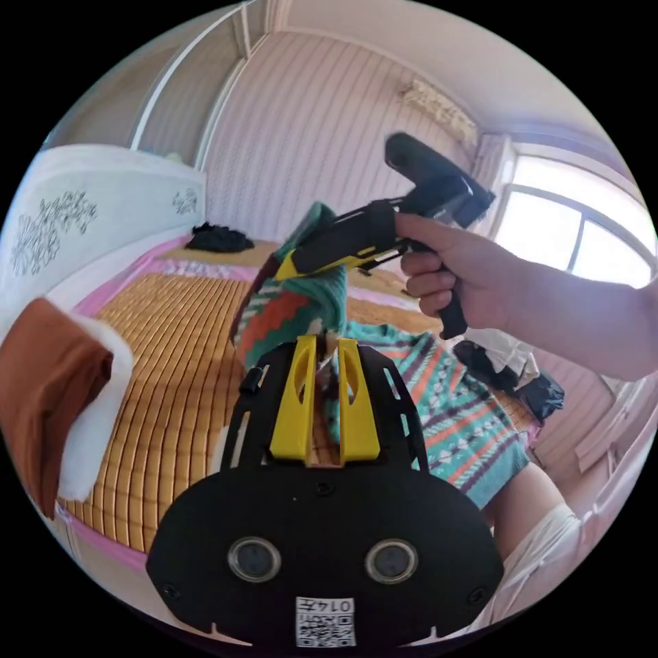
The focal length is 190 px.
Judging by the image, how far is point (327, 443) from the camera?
0.963 feet
